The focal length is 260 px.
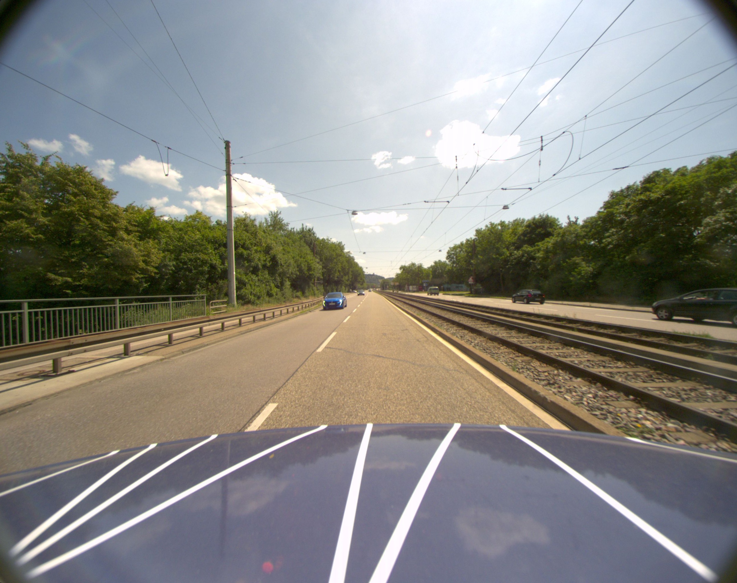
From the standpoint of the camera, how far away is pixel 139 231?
567 inches

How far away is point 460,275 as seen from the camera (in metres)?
65.9

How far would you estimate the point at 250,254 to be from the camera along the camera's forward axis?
2189 cm

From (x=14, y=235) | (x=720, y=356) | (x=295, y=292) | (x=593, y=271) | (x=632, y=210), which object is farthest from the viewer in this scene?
(x=295, y=292)

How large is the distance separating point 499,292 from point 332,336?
55060mm

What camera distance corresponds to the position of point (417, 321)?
12.6 metres

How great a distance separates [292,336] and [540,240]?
154ft

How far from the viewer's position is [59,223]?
1046cm

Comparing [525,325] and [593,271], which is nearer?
[525,325]

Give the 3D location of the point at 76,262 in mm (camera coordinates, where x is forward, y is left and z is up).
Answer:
(11315, 12819, 1379)

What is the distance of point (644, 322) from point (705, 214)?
15465 mm

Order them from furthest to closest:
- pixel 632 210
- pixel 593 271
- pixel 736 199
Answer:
pixel 593 271
pixel 632 210
pixel 736 199

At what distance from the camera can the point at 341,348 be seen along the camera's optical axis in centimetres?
737

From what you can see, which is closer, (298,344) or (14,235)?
(298,344)

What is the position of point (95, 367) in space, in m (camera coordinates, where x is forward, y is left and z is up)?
(5.81, 6.16, -1.63)

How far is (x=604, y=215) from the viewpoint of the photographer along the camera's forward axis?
27.0m

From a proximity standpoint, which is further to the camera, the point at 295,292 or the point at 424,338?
the point at 295,292

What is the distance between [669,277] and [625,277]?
3.04 metres

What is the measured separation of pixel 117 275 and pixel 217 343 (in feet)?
25.4

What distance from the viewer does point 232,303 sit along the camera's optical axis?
18.9m

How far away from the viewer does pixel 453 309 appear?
20.0 metres

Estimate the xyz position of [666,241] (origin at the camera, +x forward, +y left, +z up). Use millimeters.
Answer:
(19202, -21983, 3887)

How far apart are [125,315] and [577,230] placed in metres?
41.2
